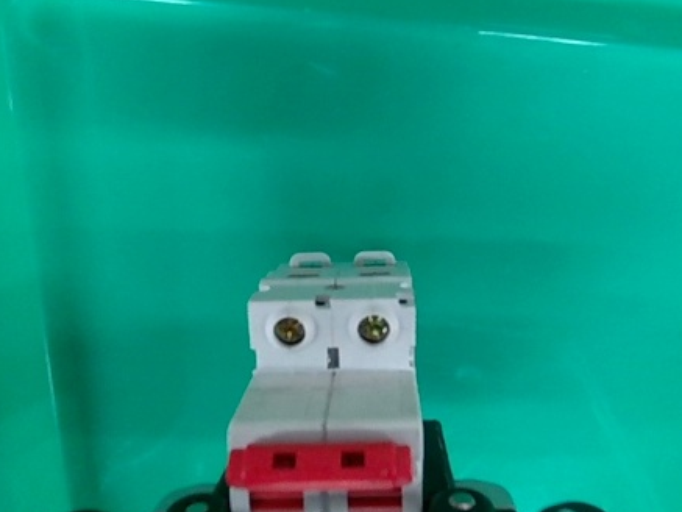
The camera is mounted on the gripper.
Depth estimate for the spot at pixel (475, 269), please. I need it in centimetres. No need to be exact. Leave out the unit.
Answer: 19
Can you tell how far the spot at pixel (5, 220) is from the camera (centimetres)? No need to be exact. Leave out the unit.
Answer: 19
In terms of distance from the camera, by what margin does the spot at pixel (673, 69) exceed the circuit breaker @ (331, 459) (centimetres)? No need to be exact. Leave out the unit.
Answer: 5
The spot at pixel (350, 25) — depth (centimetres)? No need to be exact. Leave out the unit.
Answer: 16
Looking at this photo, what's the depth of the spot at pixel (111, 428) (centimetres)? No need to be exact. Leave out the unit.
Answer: 23
